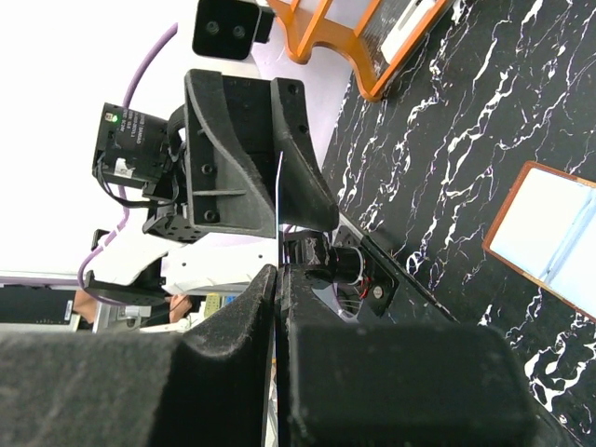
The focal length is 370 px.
[request] i need the depth for the surface at (299, 150)
[reply] Approximately 223 millimetres.
[request] Quick check: how far is the surface at (464, 56) from the surface at (299, 150)?
[reply] Estimated: 374 millimetres.
[request] Could you estimate how far the surface at (563, 220) is from the camera?
[reply] Around 332 millimetres.
[request] Not the pixel distance, the real one: how far is the surface at (124, 410) from the surface at (265, 101)?
[reply] Somewhere around 247 millimetres.
[request] Going by depth from the camera, is the surface at (265, 101) the nearer one relative to the surface at (331, 295)? Write 1 for yes and 0 for no.
[reply] 1
[request] With the surface at (124, 410) as zero, what's the depth of the surface at (464, 56)?
[reply] By about 444 millimetres.
[request] From the camera, how far is the surface at (492, 131)?
[reply] It's about 422 millimetres away.
